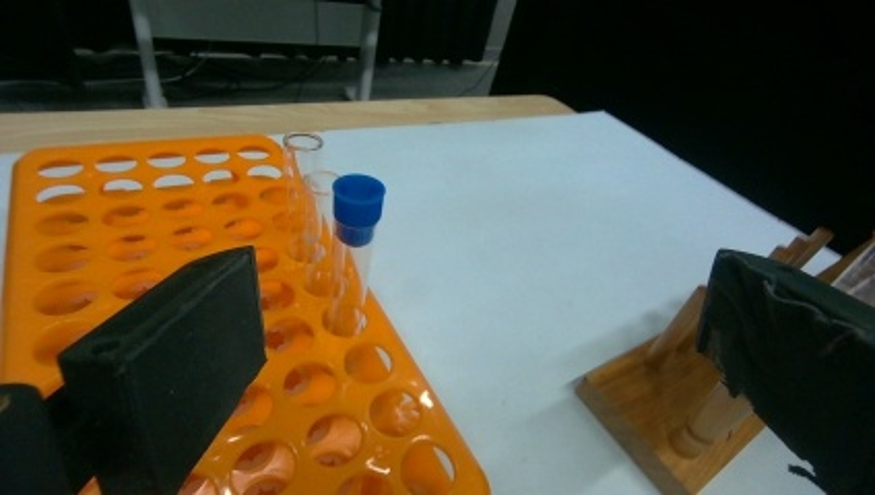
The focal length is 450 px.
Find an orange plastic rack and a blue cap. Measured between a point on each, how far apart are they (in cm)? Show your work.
Orange plastic rack: pixel (339, 427), depth ≈ 15.2 cm
Blue cap: pixel (360, 190), depth ≈ 13.9 cm
Gap in the image plane ≈ 8.0 cm
Depth gap = 15.2 - 13.9 = 1.3 cm
Straight-line distance = √(gap in the image plane² + depth gap²) = √(8.0² + 1.3²) = 8.1 cm
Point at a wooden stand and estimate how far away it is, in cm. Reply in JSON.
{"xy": [655, 394], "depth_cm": 23.2}
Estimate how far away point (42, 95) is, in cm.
139.8
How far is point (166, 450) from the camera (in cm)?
6.0
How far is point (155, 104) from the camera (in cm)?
144.5
